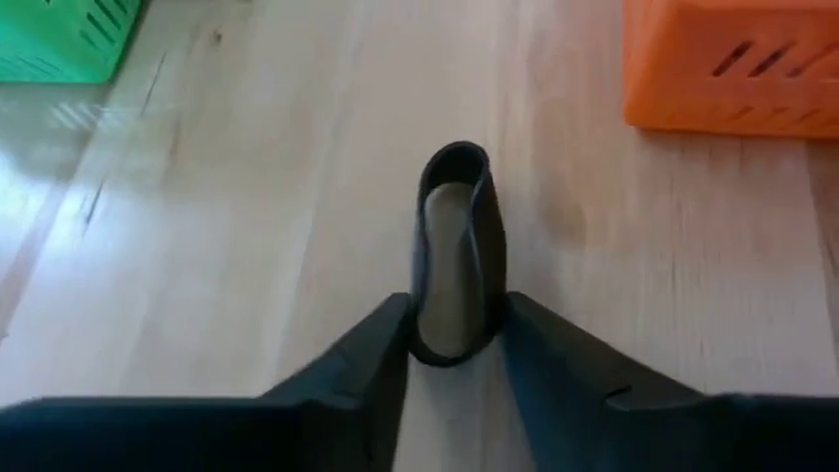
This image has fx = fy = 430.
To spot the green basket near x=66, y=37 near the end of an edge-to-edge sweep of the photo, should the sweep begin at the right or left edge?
right

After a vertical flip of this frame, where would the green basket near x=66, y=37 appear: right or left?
left

